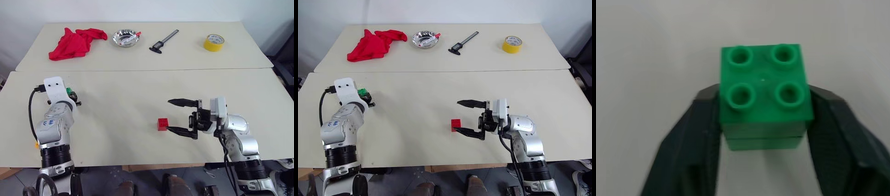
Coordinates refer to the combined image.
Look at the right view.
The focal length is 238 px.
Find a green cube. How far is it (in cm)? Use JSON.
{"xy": [764, 88], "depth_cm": 8.4}
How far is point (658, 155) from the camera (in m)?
0.064
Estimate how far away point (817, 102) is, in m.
0.081
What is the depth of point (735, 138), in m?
0.094
